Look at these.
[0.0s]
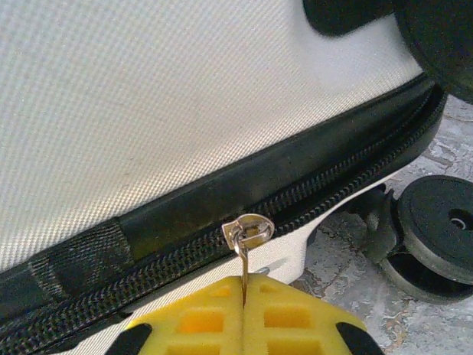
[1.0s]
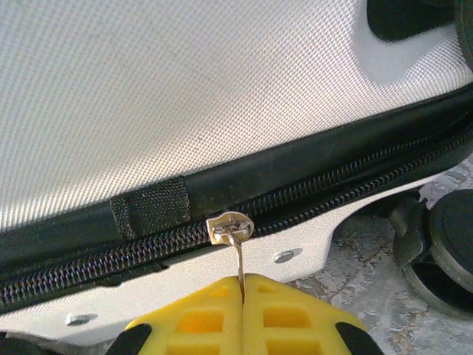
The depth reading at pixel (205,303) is 7.3 centimeters.
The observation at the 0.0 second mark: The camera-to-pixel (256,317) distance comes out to 6.6 centimeters.
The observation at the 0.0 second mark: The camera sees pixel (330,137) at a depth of 9.1 centimeters.
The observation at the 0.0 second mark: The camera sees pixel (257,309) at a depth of 6.9 centimeters.
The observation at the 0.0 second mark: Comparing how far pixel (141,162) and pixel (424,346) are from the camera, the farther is pixel (424,346).
